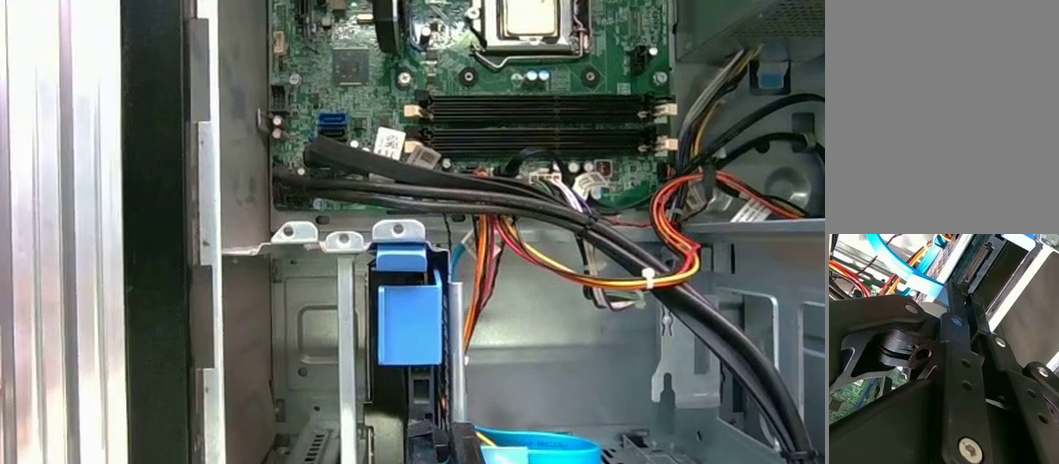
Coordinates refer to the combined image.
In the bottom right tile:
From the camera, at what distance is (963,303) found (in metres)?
0.15

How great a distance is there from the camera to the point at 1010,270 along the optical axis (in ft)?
0.52

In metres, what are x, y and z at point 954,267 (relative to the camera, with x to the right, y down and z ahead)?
(0.006, -0.045, 0.165)

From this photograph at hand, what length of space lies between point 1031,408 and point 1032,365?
0.04 m

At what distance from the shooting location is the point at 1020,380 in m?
0.10

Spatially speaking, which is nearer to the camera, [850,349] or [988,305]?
[850,349]

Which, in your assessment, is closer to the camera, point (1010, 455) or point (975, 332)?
point (1010, 455)

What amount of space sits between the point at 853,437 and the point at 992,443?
0.04 meters

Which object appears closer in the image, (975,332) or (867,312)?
(867,312)

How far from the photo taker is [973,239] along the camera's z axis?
0.15 metres

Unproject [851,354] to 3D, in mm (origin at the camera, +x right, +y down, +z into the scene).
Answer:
(-29, 2, 95)

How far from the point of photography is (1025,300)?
28.7 centimetres

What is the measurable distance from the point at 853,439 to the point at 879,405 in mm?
13

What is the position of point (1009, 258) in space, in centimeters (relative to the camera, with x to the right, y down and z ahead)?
(3.4, -4.8, 15.6)

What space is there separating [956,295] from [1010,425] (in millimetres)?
79

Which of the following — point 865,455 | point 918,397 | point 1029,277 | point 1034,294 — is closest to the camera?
point 865,455

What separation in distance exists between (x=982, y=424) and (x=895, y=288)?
0.21 metres

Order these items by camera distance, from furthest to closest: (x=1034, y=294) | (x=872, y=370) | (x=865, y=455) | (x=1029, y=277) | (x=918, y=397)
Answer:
(x=1034, y=294) > (x=1029, y=277) > (x=872, y=370) > (x=918, y=397) > (x=865, y=455)

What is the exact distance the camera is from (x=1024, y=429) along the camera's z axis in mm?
81

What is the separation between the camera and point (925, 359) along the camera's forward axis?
105 mm

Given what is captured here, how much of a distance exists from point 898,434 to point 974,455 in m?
0.02

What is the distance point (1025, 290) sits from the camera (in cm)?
29.5

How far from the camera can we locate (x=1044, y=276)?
267 mm
